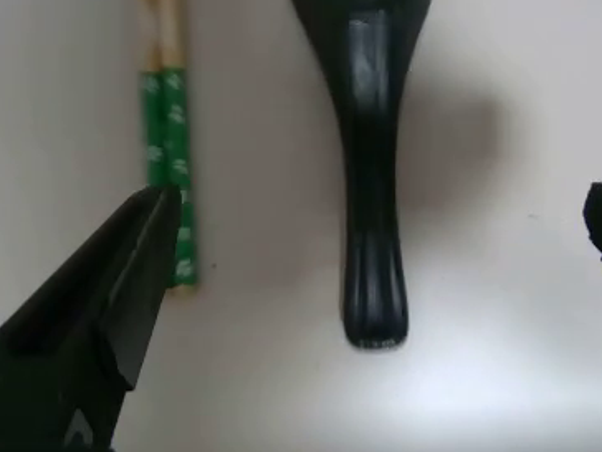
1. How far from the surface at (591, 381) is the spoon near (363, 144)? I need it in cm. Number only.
12.1
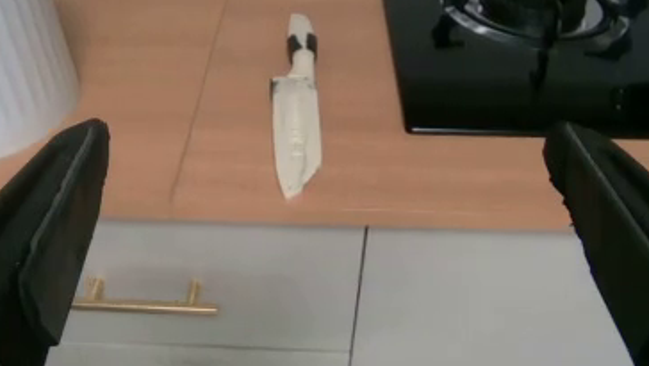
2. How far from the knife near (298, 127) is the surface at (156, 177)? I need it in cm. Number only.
13.1
